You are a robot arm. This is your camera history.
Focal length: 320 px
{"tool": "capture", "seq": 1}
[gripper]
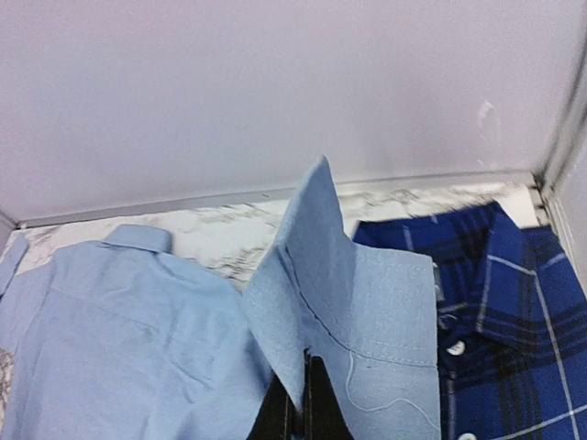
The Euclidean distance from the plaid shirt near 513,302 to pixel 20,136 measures 26.3 inches.
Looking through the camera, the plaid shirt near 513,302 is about 7.2 inches away.
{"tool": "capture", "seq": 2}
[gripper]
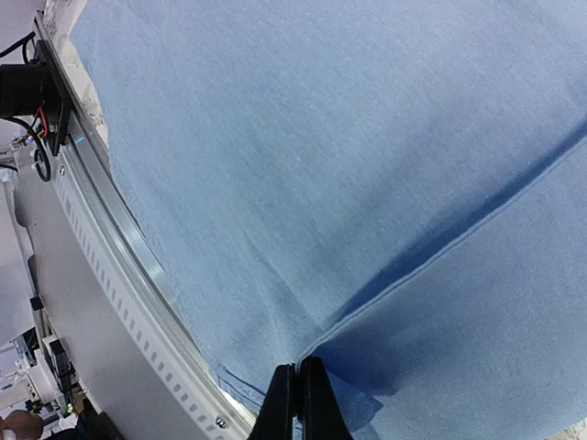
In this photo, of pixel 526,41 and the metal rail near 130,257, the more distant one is the metal rail near 130,257.
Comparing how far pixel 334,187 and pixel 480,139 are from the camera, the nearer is pixel 480,139.
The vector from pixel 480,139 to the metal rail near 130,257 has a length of 8.8 inches.
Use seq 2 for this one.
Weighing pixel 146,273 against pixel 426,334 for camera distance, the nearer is pixel 426,334.
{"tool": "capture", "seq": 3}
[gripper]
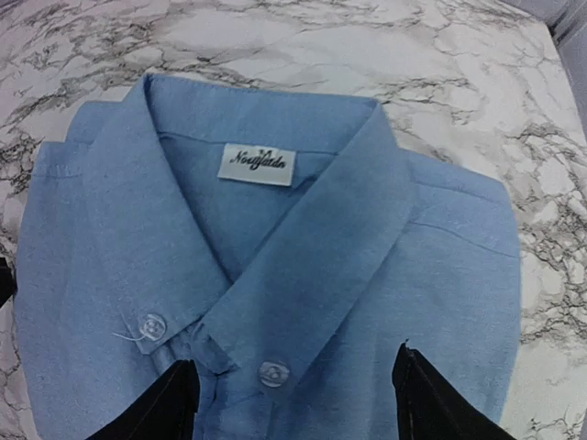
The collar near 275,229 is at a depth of 5.3 inches.
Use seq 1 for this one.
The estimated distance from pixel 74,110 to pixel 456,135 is 18.4 inches.
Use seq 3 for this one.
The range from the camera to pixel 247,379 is 4.9 inches.
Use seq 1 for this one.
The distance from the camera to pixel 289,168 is 15.3 inches.
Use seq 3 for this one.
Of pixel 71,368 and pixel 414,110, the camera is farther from pixel 414,110.
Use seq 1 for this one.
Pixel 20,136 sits 15.0 inches from the camera.
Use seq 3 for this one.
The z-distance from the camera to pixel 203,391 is 5.0 inches.
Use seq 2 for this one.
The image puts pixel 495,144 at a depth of 3.1 inches.
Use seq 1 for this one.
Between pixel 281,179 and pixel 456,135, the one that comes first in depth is pixel 456,135.
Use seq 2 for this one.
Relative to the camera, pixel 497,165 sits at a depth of 3.1 inches.
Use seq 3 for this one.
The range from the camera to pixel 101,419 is 4.6 inches.
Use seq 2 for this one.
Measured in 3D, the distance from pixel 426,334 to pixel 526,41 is 4.0 inches.
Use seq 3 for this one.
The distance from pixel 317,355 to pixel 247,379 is 1.3 inches.
